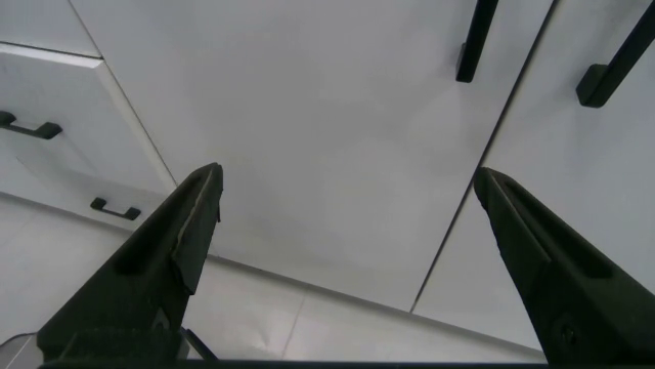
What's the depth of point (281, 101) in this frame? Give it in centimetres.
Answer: Point (281, 101) has a depth from the camera of 32.4 centimetres.
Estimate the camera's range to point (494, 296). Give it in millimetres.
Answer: The camera sees point (494, 296) at a depth of 458 millimetres.
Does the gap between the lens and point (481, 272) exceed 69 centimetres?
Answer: No
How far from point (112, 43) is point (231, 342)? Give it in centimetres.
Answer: A straight line from point (231, 342) to point (112, 43) would be 58.1 centimetres long.
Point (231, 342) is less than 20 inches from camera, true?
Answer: No
